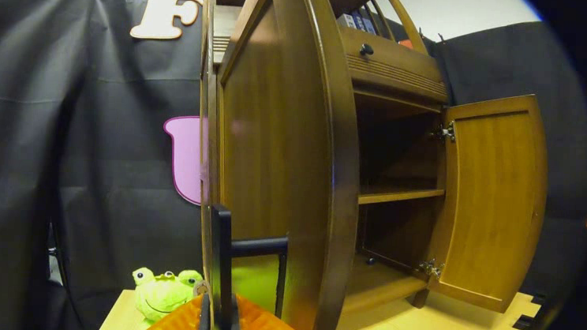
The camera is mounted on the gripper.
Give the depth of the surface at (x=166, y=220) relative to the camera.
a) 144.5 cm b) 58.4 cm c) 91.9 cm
b) 58.4 cm
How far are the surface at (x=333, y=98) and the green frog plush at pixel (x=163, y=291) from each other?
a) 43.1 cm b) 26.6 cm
a) 43.1 cm
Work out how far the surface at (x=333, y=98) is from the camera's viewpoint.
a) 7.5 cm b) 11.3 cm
b) 11.3 cm
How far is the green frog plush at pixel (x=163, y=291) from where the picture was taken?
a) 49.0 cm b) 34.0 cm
b) 34.0 cm
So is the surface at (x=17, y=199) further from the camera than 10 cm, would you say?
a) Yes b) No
a) Yes
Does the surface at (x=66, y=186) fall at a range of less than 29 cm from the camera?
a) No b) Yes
a) No
